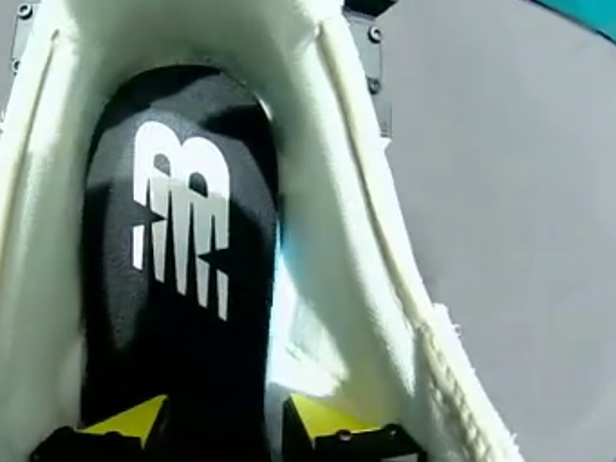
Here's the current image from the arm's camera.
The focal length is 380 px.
For this image, is the camera closer to pixel <80, 9> or not, when compared with pixel <495, 388>?

yes

For this image, is the camera closer to pixel <192, 177> or not, when compared with pixel <438, 278>?

yes

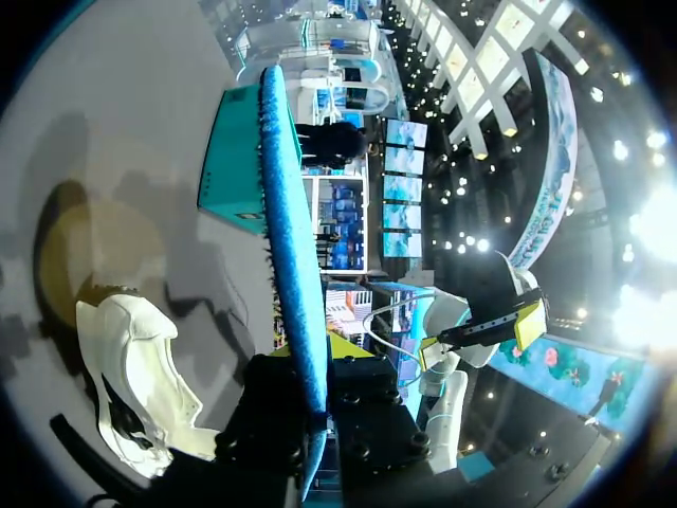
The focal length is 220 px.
For this image, is the camera closer to pixel <488, 186> or not, when compared with pixel <410, 153>?

yes

For this image, is the camera closer to pixel <404, 234> or not, when compared with pixel <376, 376>?

no

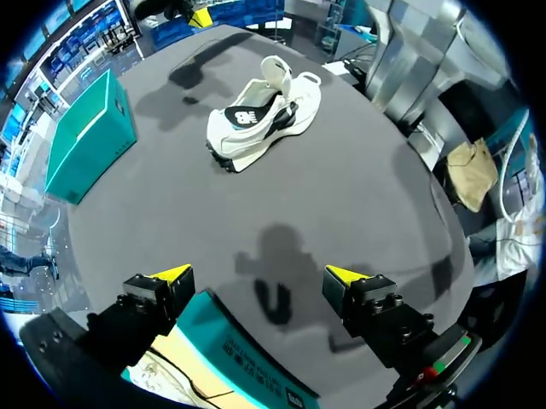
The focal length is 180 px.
For this image, is the camera closer to pixel <339, 142> or not, when compared with pixel <342, 66>?

yes

For this image, is the camera closer to pixel <291, 303> or not, when compared with pixel <397, 200>?

yes

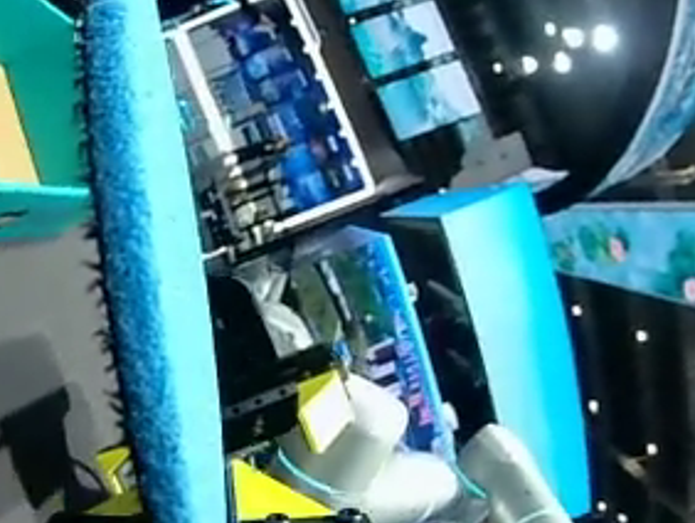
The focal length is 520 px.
For this image, is the camera closer to pixel <568, 452> or not, when compared with pixel <28, 99>?

no

For this image, is the camera closer to pixel <210, 45> or not, when compared with pixel <637, 33>?

no

